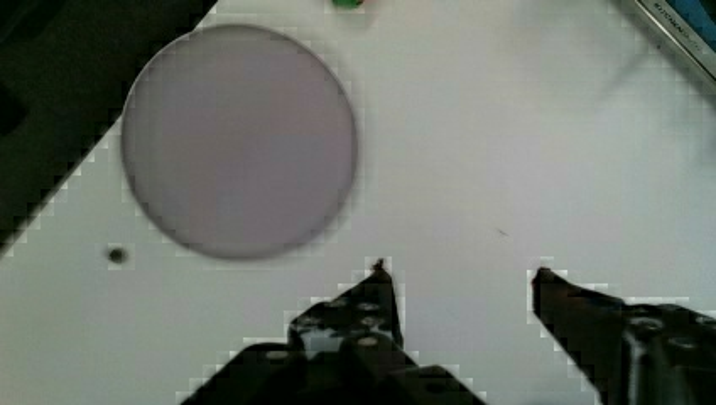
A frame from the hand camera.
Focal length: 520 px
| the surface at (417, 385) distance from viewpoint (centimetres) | 8.5 |
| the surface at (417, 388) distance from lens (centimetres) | 8.4 |
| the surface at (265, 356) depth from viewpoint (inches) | 4.0 |
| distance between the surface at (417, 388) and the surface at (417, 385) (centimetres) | 0.1 |
